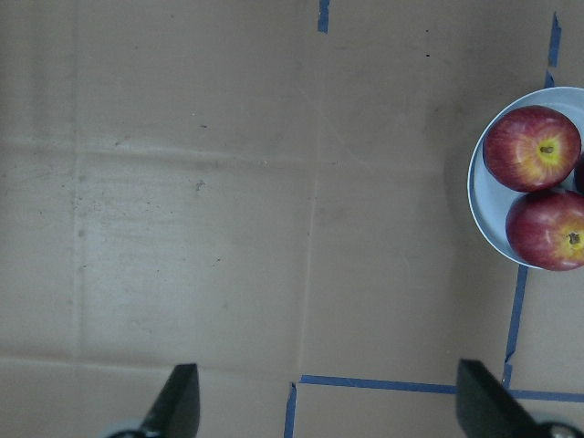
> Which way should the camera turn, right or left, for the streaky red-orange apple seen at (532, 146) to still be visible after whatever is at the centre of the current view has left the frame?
right
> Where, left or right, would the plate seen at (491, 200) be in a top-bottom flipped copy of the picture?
right
